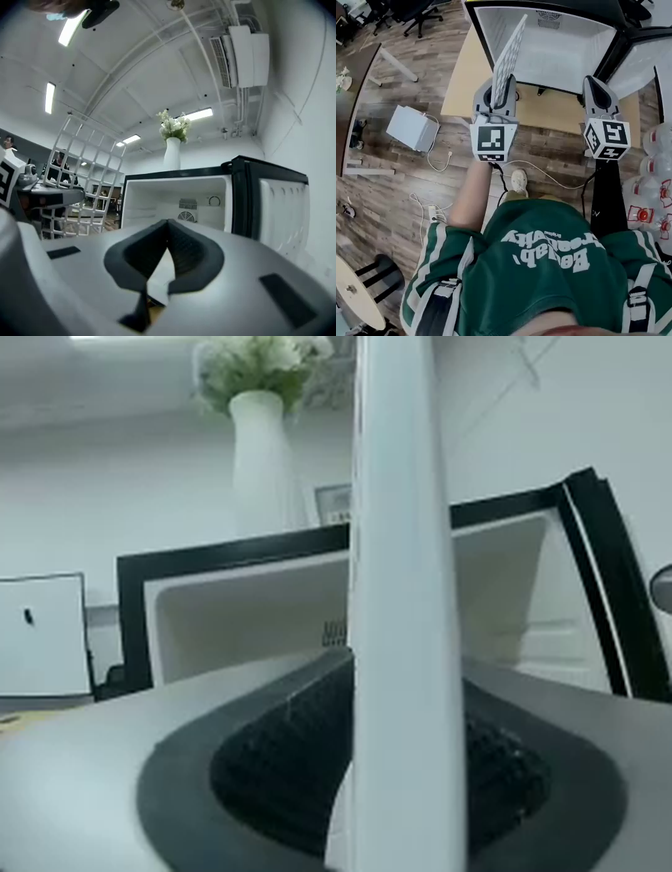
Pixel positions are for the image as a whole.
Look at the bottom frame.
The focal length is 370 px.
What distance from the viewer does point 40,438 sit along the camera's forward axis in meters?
2.72

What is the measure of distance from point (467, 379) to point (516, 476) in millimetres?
807

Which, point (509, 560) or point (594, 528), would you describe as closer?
point (594, 528)

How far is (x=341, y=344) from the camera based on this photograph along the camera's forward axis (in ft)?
8.05

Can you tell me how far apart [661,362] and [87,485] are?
3.89m

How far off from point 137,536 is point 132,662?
3.01 meters

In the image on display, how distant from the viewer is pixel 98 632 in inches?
108.62

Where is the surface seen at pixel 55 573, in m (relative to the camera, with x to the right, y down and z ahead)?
(-2.237, -0.098, 2.715)

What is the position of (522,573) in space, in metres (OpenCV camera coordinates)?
(0.202, -0.025, 0.387)

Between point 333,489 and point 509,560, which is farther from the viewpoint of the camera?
point 333,489

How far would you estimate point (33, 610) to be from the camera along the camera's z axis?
8.658ft

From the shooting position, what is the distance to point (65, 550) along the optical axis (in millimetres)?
2735

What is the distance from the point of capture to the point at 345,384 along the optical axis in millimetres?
2962

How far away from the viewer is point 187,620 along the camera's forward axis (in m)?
0.31

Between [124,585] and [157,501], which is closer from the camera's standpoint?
[124,585]

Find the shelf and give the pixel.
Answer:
(392, 585)

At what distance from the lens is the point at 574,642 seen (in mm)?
345

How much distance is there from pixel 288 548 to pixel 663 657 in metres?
0.35
